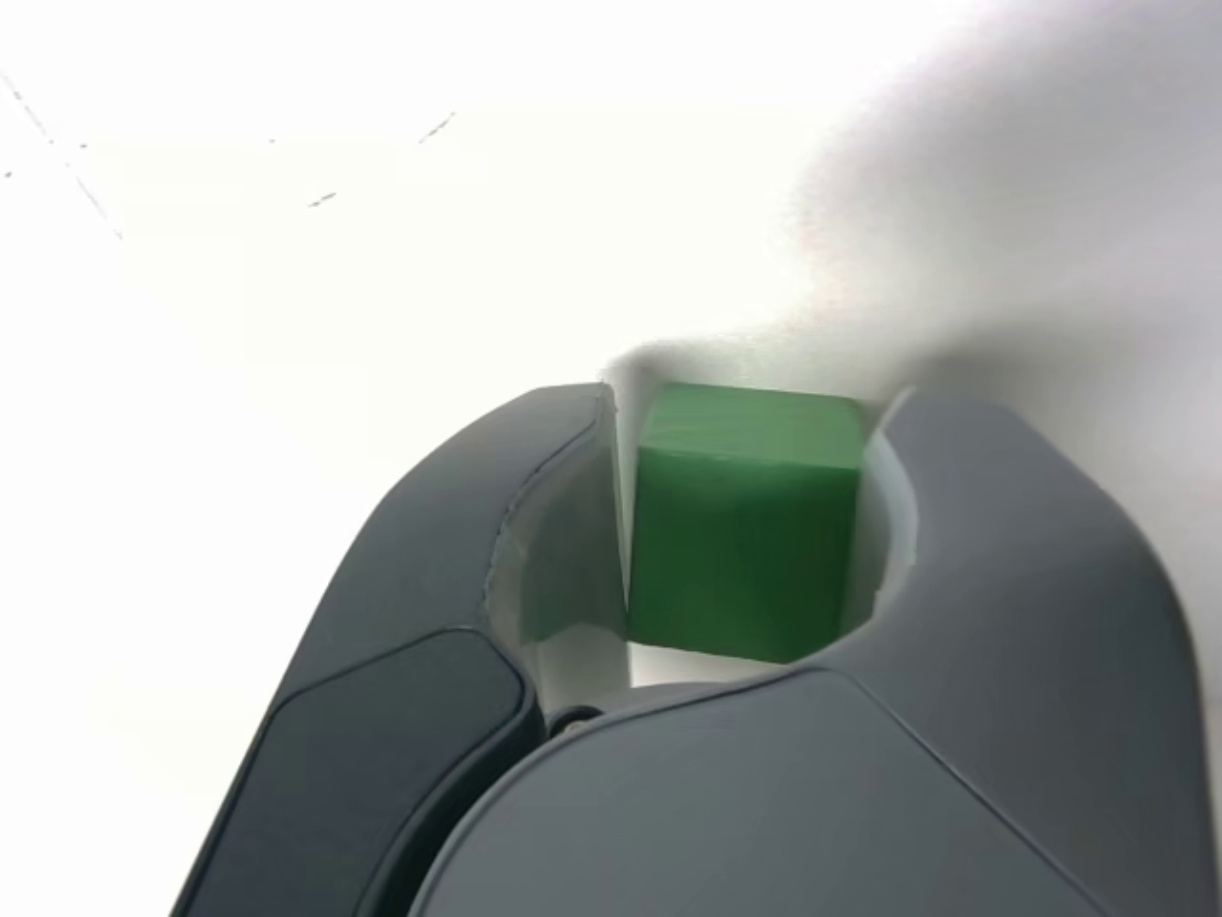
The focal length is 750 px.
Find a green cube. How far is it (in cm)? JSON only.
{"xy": [743, 522], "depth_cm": 11.9}
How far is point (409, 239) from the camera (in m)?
0.157
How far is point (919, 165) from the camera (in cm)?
13.2
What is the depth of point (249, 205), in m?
0.161
